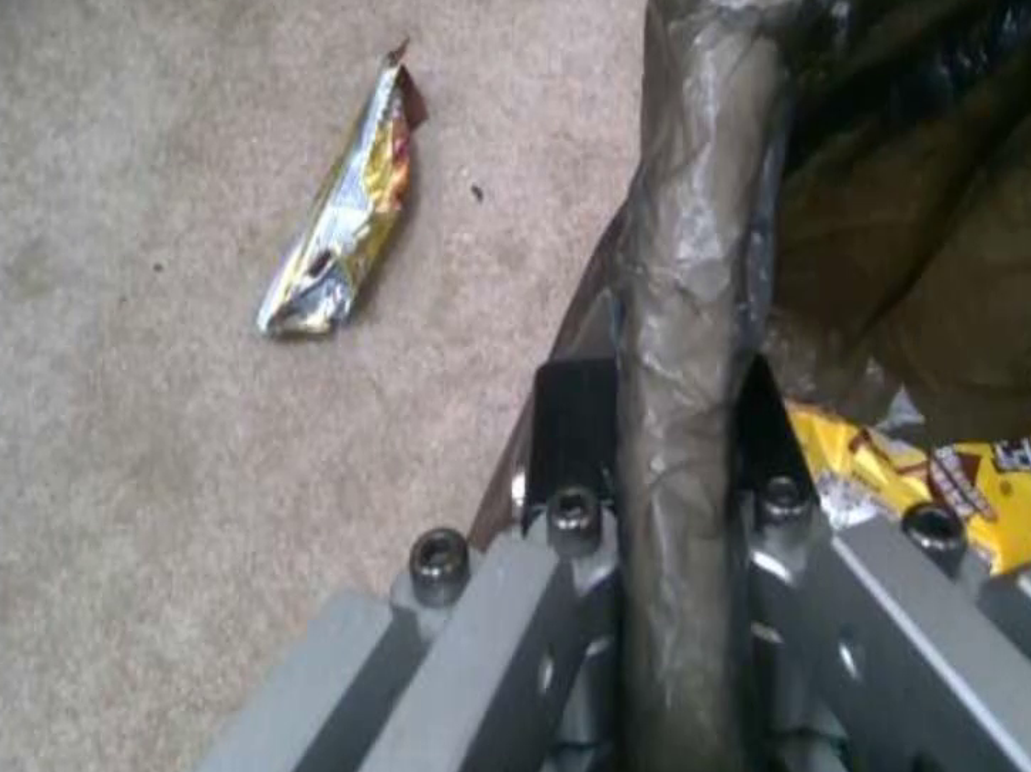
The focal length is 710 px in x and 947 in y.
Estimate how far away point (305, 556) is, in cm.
38.0
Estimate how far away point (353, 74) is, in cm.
58.1
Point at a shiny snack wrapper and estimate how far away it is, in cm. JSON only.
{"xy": [360, 204], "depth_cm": 46.9}
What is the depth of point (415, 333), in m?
0.46
